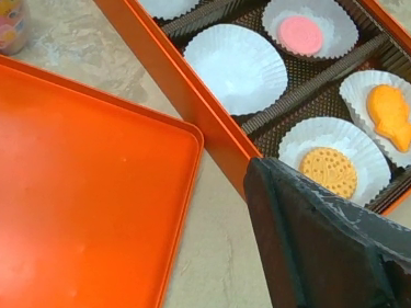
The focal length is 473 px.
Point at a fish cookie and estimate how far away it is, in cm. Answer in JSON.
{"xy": [395, 116], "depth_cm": 41.6}
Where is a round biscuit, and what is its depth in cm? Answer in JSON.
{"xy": [331, 171], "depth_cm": 38.7}
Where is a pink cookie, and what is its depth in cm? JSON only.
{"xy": [299, 34], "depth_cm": 44.7}
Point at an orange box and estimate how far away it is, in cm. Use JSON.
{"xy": [152, 56], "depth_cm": 39.8}
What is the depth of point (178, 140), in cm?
39.2
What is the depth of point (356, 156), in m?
0.399
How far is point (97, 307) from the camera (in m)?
0.326
